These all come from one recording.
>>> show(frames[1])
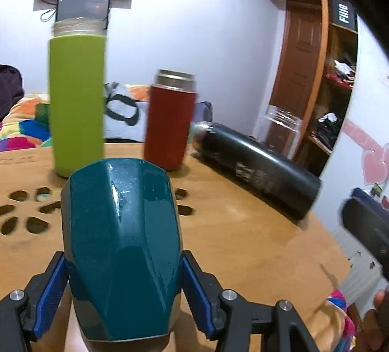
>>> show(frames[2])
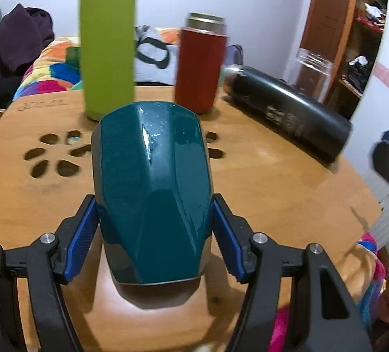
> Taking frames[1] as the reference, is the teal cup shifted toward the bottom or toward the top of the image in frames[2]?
toward the top
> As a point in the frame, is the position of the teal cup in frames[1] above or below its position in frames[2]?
below
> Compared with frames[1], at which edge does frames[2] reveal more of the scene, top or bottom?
bottom
